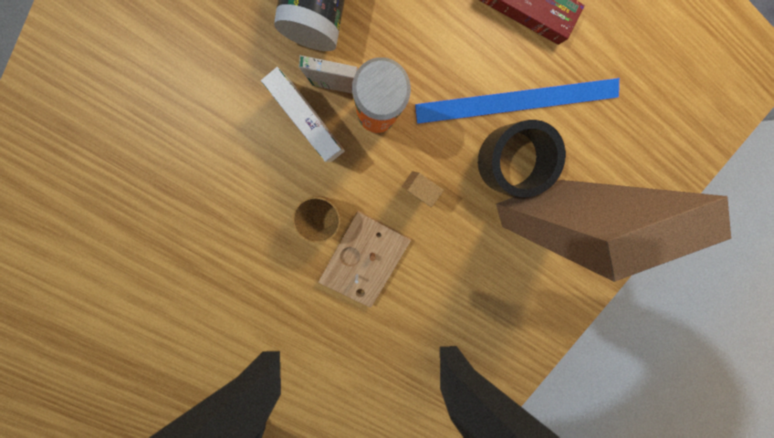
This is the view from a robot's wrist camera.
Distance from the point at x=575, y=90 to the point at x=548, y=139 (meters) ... 0.09
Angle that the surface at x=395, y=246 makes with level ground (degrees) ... 0
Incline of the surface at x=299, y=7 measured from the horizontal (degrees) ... 3
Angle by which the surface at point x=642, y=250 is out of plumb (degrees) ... 90
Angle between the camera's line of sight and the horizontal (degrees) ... 78
